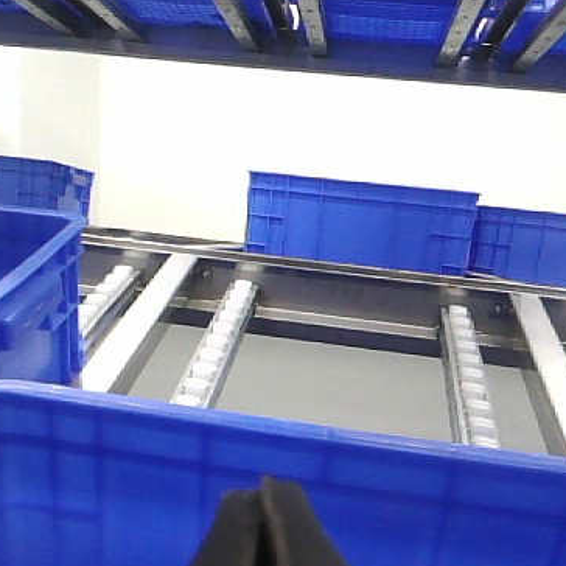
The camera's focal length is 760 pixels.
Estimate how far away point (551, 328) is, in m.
0.97
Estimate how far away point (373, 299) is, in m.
1.11
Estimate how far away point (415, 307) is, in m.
1.11
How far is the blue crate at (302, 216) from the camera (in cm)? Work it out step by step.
True size ≈ 42.8 cm
Edges: (248, 210), (471, 234)
Size in pixels = √((471 - 248)² + (234 - 210)²) = 224 px
Distance from the camera = focal length · true size / size in pixels = 760 · 42.8 / 224 = 145.2 cm
